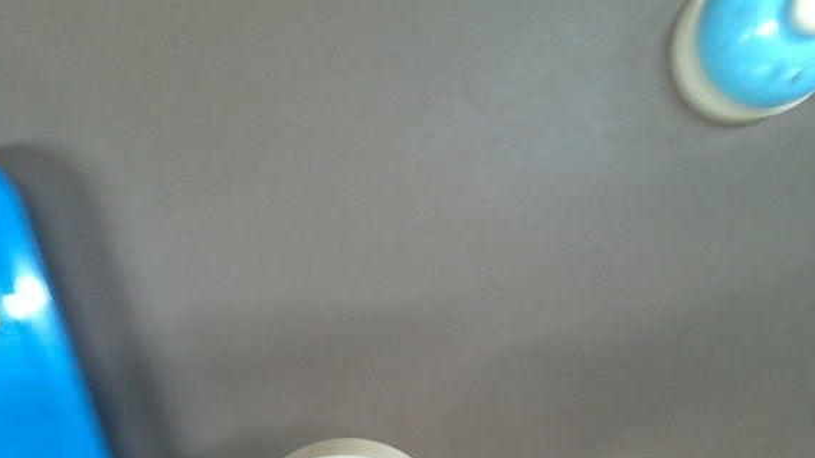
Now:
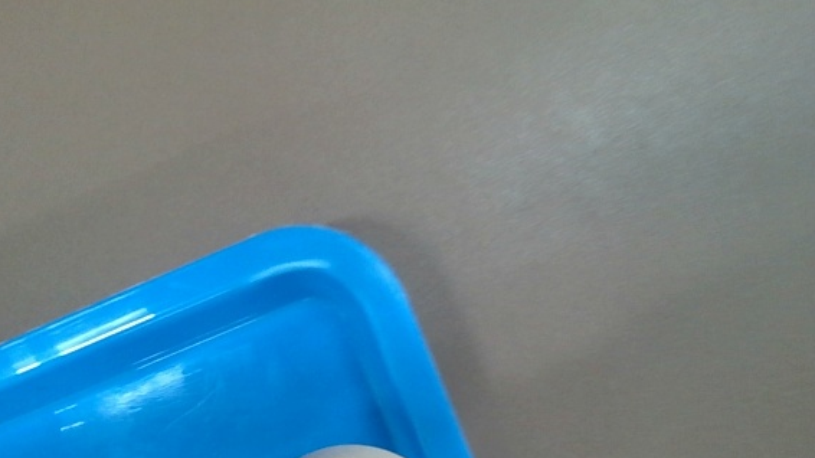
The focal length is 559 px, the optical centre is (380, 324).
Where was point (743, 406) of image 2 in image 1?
[315, 335]
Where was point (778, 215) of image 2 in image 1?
[356, 182]
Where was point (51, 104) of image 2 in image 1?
out of view
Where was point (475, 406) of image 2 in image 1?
[102, 306]
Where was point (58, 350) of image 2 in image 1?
out of view
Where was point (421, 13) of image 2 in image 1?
out of view
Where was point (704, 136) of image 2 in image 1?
[303, 108]
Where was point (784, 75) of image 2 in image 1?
[370, 67]
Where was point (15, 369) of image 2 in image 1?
out of view
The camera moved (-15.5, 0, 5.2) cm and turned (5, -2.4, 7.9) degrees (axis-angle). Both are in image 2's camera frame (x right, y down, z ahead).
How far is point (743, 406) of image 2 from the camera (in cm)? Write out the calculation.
Same point in image 1: (315, 335)
Lens distortion: small
With the camera's turn undone = (315, 335) rotated by (-5, 2.4, -7.9) degrees = (344, 391)
Shift in x = 344 - 743 = -399 px
Pixels from centre = 344 - 380 = -36 px
Depth = (focal length · move right - pixels from centre · move ahead) / shift = (559 · (-15.5) - (-36) · 5.2) / (-399) = (-8664.5 - (-187.2)) / (-399) = -8477.3 / (-399) = 21.2 cm
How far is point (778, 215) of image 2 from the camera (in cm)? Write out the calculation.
Same point in image 1: (356, 182)
Lens distortion: small
With the camera's turn undone = (356, 182) rotated by (-5, 2.4, -7.9) degrees = (364, 236)
Shift in x = 364 - 778 = -414 px
Pixels from centre = 364 - 380 = -16 px
Depth = (focal length · move right - pixels from centre · move ahead) / shift = (559 · (-15.5) - (-16) · 5.2) / (-414) = (-8664.5 - (-83.2)) / (-414) = -8581.3 / (-414) = 20.7 cm
